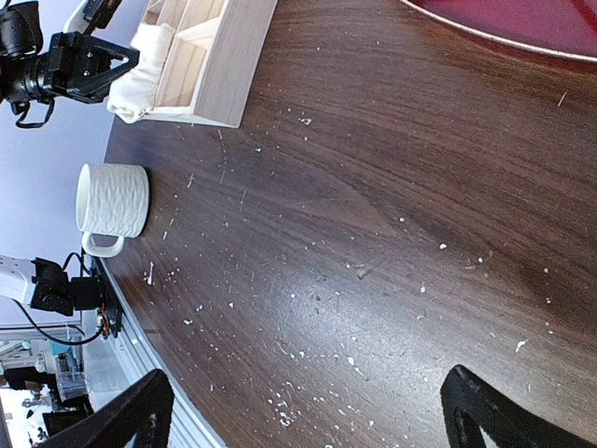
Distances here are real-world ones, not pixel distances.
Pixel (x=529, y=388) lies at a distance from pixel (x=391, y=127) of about 0.16 m.
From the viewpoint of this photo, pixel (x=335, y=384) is 0.19 m away.
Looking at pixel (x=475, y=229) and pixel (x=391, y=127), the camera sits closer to pixel (x=475, y=229).
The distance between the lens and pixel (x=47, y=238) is 0.56 m.
